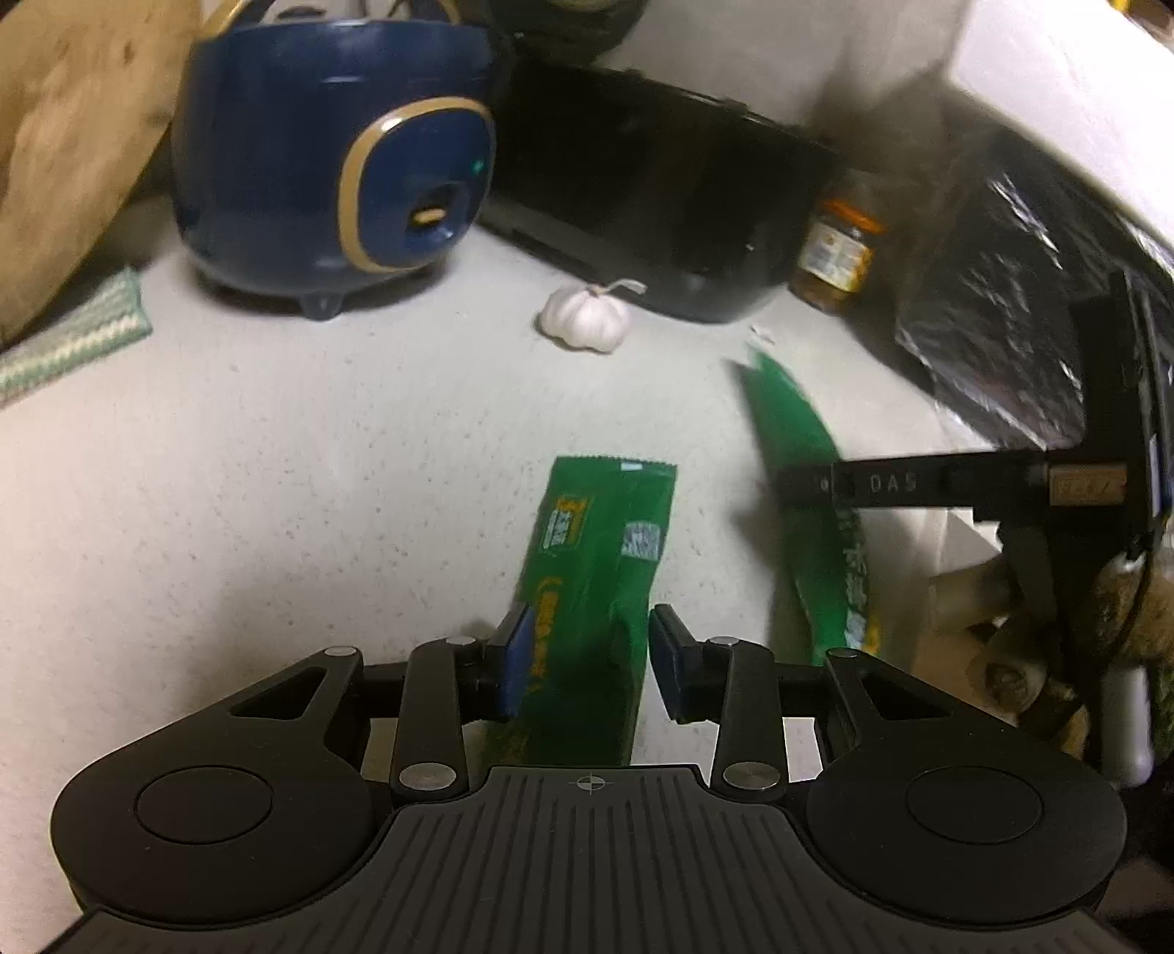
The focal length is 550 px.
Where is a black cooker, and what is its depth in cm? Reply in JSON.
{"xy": [661, 191], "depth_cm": 34.3}
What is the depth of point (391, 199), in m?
0.245
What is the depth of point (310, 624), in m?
0.171
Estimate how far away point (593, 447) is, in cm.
27.4
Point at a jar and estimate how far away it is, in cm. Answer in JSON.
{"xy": [837, 254], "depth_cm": 47.5}
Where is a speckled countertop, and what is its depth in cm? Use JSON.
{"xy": [294, 478], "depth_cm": 21.3}
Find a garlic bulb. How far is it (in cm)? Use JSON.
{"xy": [585, 316], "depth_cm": 32.0}
